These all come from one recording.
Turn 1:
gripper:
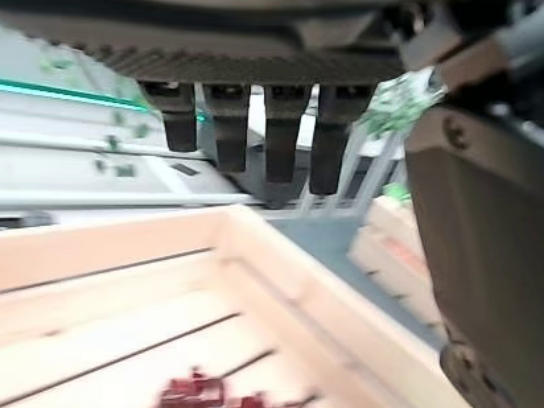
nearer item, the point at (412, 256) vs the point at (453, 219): the point at (453, 219)
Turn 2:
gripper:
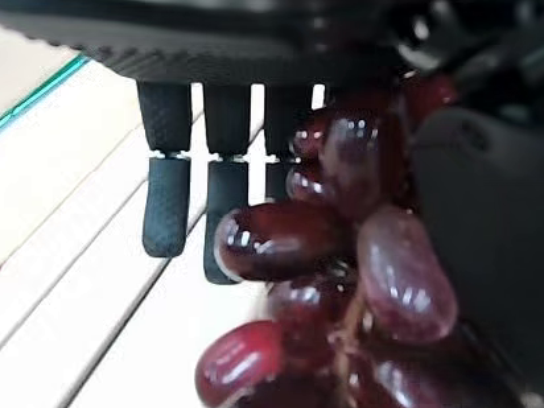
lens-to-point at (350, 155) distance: 8.3 centimeters
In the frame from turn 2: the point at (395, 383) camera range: 7.1 centimeters
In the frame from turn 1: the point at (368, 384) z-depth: 39.1 centimeters
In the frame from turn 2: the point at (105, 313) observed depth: 22.8 centimeters
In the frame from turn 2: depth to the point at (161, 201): 12.7 centimeters
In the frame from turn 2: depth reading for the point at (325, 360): 7.6 centimeters
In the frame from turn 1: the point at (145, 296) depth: 40.2 centimeters
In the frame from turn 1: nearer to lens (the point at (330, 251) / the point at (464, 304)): the point at (464, 304)
